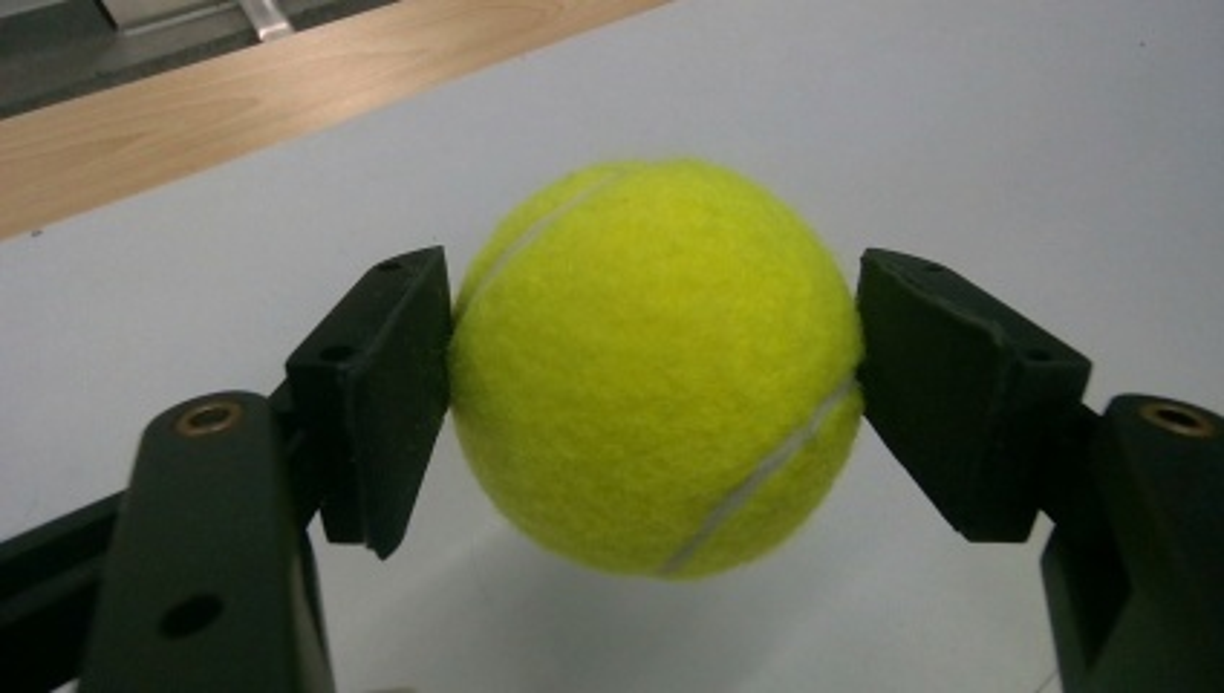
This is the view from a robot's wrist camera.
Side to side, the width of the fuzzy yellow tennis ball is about 6.5 cm.
